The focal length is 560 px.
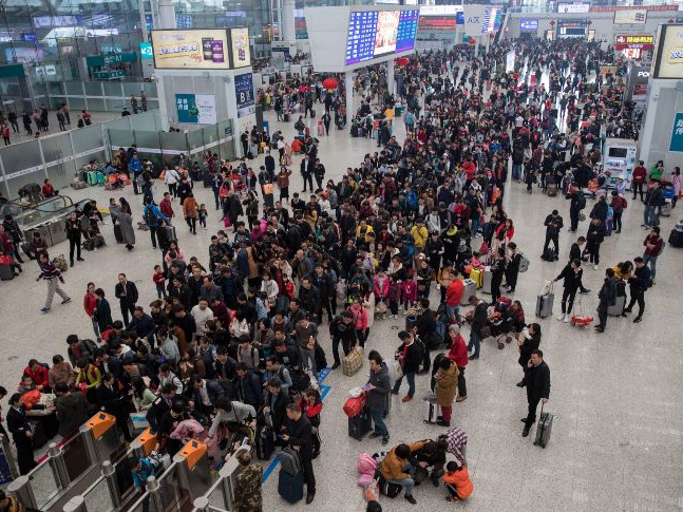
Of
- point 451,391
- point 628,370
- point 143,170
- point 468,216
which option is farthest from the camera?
point 143,170

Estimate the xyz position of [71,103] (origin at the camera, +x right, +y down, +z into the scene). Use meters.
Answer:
(-16.04, -9.02, 33.58)

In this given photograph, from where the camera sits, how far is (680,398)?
29.2 feet

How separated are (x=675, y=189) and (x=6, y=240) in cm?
1875

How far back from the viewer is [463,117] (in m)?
25.3

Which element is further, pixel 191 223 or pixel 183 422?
pixel 191 223

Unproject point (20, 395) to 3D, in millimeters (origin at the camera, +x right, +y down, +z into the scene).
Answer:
(-4242, 1842, 7481)

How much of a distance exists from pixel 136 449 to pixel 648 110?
18.4 m

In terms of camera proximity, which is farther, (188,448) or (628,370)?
(628,370)

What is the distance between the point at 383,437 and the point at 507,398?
2.24m

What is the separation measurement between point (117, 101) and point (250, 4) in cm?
2921

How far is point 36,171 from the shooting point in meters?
19.8

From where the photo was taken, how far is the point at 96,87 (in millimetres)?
32227

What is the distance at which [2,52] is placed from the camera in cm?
3274

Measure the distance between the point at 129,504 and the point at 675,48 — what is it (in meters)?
19.5

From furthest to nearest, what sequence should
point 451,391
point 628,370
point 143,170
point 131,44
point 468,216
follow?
point 131,44
point 143,170
point 468,216
point 628,370
point 451,391

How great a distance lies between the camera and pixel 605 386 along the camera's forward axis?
9.25m

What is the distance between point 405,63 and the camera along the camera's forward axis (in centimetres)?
4461

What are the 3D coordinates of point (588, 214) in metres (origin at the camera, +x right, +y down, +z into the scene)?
(7.59, -1.27, 17.34)

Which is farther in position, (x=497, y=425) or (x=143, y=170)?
(x=143, y=170)

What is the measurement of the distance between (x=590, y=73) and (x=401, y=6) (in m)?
23.2

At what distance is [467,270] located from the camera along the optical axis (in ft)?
41.0

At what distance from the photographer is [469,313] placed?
35.9 ft
